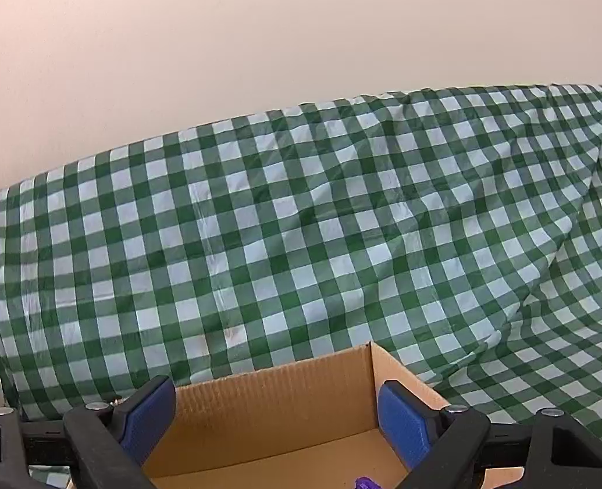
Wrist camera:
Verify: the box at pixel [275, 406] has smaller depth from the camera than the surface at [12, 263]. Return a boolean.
true
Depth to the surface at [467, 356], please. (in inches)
~22.5 inches
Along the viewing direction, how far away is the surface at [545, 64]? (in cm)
~91.7 centimetres
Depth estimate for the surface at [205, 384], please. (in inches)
~15.9 inches
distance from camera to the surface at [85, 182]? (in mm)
~663 millimetres
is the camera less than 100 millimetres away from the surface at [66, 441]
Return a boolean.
true
